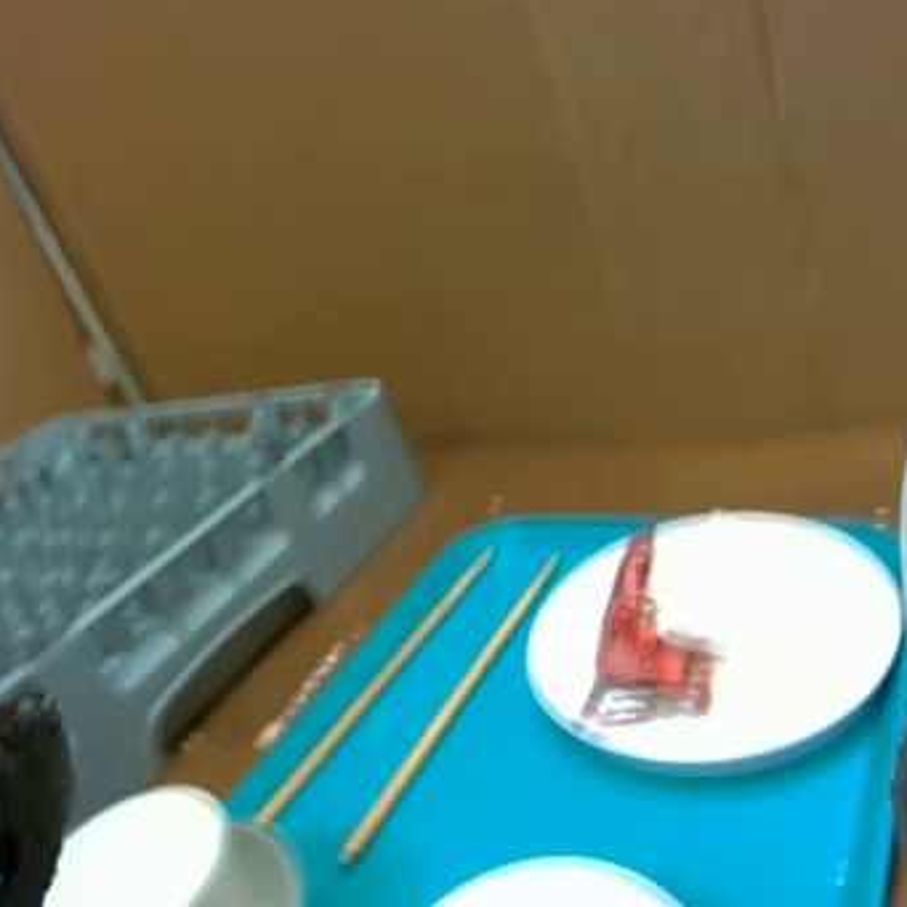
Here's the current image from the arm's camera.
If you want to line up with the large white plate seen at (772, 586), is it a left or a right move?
right
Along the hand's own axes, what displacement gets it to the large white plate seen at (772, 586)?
right: 156 mm / down: 202 mm / forward: 317 mm
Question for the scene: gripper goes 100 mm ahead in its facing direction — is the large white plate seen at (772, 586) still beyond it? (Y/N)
Y
